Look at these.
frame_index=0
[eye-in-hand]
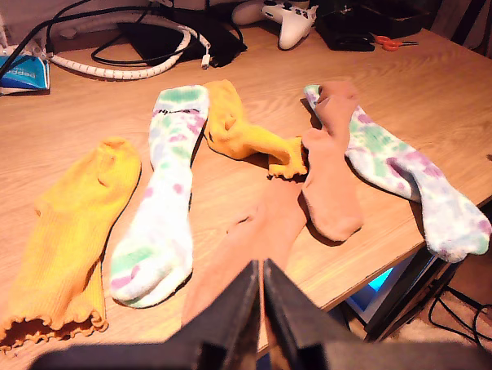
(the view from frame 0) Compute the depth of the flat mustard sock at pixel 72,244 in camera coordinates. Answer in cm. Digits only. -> 30.7
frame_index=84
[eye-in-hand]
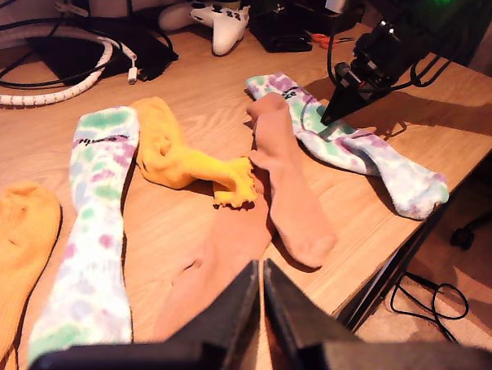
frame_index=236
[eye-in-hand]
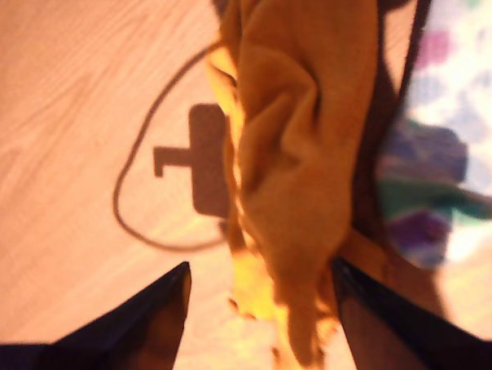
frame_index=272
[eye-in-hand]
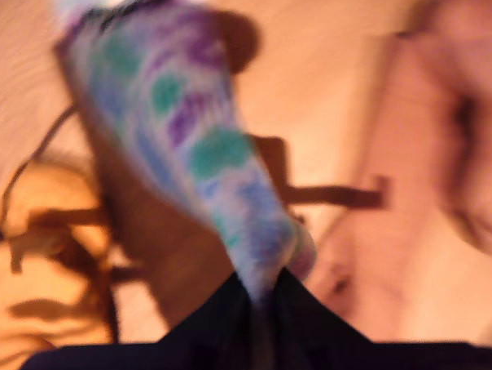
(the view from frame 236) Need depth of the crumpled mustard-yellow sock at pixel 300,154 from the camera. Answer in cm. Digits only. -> 14.6
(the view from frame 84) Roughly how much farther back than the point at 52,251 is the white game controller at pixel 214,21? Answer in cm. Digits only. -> 30.5
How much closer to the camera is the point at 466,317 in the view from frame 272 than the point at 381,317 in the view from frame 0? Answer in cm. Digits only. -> 60.8
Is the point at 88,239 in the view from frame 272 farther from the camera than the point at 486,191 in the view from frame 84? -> nope
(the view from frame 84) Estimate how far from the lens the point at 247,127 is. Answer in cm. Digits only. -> 48.6
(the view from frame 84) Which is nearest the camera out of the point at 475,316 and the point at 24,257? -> point at 24,257
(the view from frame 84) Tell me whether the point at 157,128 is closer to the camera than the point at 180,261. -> nope
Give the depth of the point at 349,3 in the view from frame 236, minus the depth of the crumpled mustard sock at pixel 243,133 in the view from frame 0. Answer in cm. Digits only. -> -27.4
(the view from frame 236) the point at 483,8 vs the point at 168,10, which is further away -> point at 168,10
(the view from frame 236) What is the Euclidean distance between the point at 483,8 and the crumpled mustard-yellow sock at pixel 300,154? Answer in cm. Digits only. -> 9.0
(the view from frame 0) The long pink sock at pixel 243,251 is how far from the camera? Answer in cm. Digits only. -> 31.5
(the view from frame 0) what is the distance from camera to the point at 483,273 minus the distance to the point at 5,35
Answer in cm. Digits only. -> 69.3
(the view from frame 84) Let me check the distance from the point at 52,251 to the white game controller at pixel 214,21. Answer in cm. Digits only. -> 46.2
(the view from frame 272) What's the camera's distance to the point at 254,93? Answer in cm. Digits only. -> 20.8
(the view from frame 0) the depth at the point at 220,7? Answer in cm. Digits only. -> 75.3
